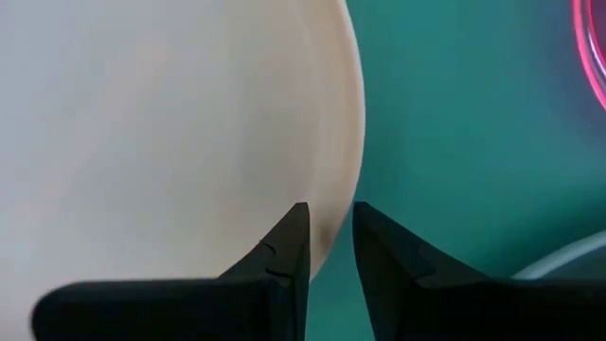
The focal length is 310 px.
range pixel (347, 248) to pixel (340, 60) (cm) ... 7.5
range pixel (270, 255) to pixel (410, 109) (cm) ... 8.2
range pixel (574, 63) to pixel (86, 176) (cm) ... 19.1
pixel (410, 109) range from camera (cm) ... 11.8
